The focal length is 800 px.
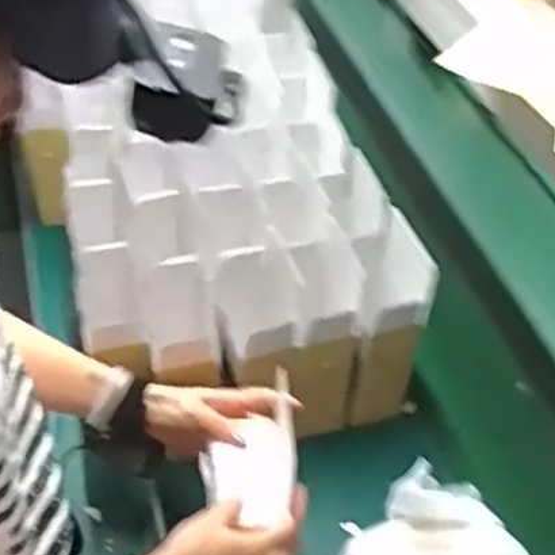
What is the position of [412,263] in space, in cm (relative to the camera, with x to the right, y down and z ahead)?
(14.3, -1.4, 86.1)

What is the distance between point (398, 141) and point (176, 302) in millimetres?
549

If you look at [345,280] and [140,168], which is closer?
[345,280]

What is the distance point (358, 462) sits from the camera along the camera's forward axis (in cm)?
93.4

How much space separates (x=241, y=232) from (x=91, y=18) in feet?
1.663

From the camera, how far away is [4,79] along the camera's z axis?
474 millimetres

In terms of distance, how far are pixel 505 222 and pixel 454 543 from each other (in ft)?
2.004

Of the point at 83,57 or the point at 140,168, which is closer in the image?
the point at 83,57

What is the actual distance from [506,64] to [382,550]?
0.434 metres

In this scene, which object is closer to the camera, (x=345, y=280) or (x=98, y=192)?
(x=345, y=280)

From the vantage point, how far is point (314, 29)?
48.39 inches

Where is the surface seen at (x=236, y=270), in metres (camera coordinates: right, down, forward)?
(-0.046, -0.007, 0.898)

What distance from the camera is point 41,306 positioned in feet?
3.768

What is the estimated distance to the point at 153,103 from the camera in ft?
1.390

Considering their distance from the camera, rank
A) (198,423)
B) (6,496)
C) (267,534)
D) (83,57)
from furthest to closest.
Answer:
(198,423) → (267,534) → (6,496) → (83,57)

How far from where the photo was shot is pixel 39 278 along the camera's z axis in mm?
1144

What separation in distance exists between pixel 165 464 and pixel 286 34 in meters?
0.665

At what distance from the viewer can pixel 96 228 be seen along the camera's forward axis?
3.359ft

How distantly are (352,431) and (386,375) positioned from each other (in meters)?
0.094

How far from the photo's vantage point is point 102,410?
76.9 cm

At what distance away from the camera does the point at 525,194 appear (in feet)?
3.856

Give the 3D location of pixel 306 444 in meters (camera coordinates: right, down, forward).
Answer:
(0.035, 0.199, 0.934)

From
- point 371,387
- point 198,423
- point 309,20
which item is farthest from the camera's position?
point 309,20
